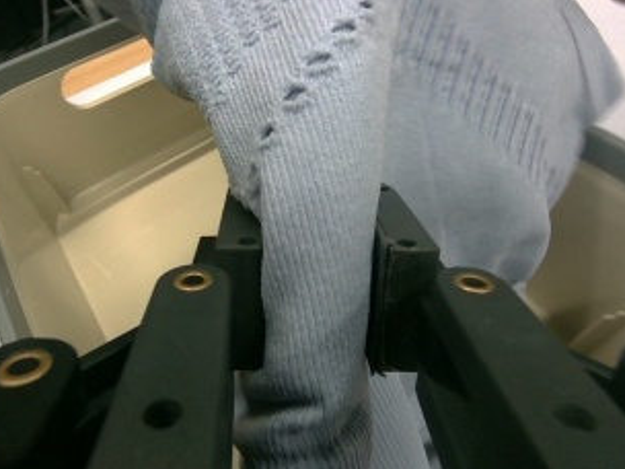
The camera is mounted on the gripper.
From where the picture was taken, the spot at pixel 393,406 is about 9.8 centimetres away.
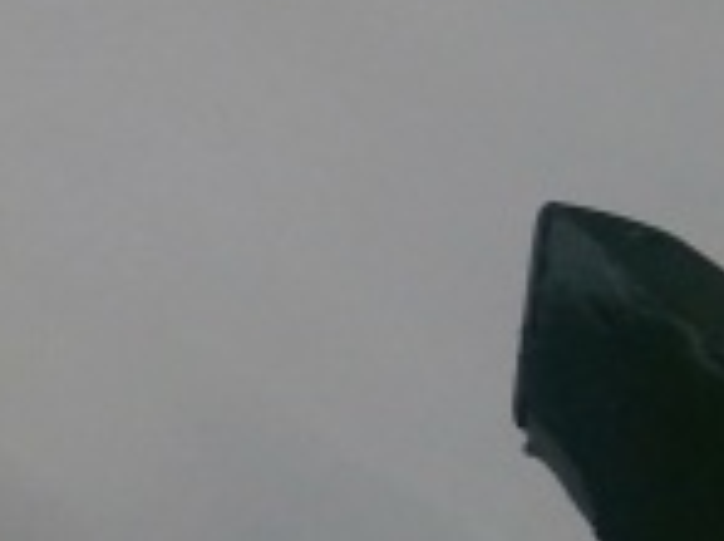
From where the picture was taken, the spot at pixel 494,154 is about 27.0 centimetres away.
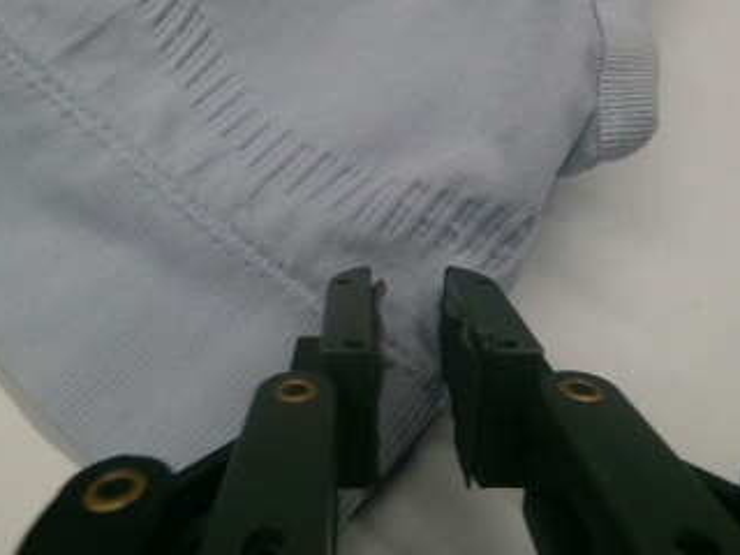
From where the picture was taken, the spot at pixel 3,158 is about 13.6 centimetres away.
